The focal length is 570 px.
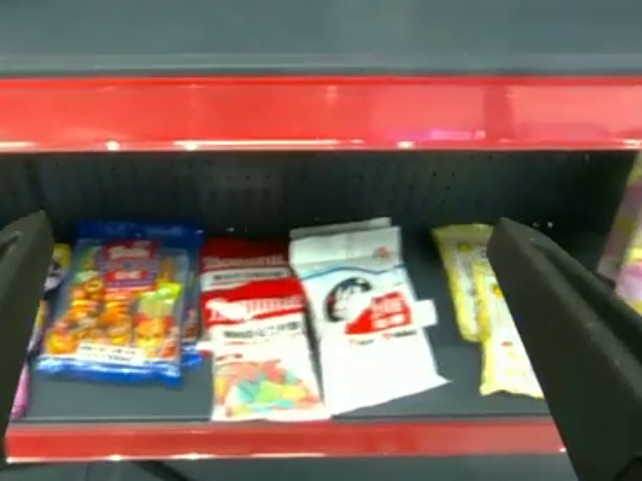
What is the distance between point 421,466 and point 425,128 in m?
0.825

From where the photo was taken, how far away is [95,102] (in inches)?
11.91

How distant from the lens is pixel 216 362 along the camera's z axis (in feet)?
2.048

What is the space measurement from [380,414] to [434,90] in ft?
1.345

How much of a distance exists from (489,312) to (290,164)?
30.2 centimetres

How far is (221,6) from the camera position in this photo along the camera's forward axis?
1.228 ft

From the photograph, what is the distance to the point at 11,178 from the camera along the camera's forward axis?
685 mm

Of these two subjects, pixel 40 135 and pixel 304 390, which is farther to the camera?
pixel 304 390

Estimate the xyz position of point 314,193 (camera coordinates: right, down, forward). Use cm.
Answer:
(-1.0, -6.1, 76.6)

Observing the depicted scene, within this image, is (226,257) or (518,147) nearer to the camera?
(518,147)

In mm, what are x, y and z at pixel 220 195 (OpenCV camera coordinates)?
(-135, -59, 745)

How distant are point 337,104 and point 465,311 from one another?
0.474m

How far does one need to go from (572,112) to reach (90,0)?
1.015 feet

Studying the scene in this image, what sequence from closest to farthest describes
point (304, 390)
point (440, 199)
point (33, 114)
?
1. point (33, 114)
2. point (304, 390)
3. point (440, 199)

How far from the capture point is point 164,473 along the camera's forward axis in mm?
926

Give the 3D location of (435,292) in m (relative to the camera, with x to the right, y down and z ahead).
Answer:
(0.145, 0.068, 0.765)

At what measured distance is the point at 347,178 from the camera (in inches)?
29.75

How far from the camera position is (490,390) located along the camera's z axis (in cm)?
66.3

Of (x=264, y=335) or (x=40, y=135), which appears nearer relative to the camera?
(x=40, y=135)

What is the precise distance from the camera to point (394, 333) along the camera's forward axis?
0.668 meters

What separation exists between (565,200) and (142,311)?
0.587 meters

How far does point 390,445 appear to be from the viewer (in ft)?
2.125

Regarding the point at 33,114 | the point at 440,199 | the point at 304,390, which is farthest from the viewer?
the point at 440,199
